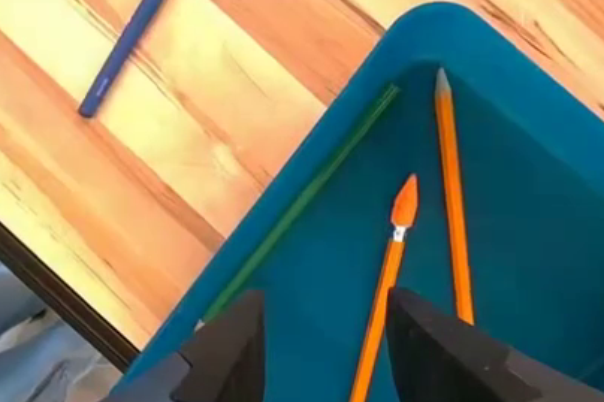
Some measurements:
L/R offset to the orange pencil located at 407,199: 1.9 inches to the right
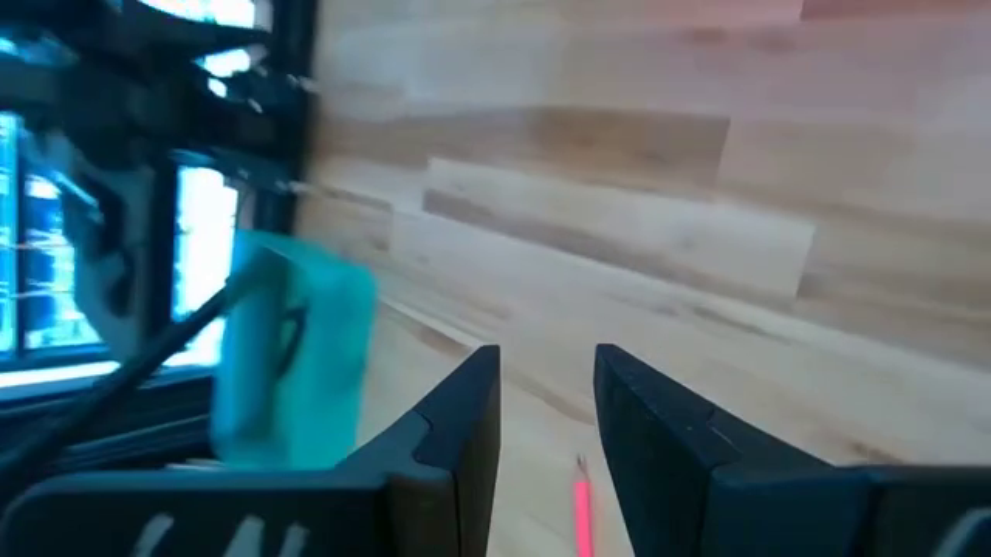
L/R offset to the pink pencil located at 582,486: 1.5 inches to the right
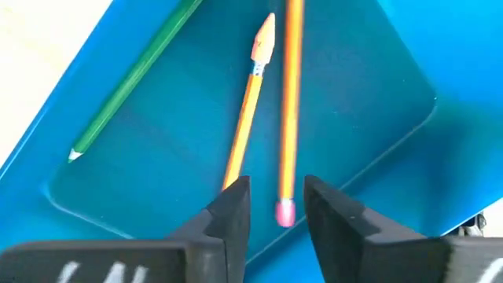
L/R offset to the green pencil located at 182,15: 1.9 inches to the left
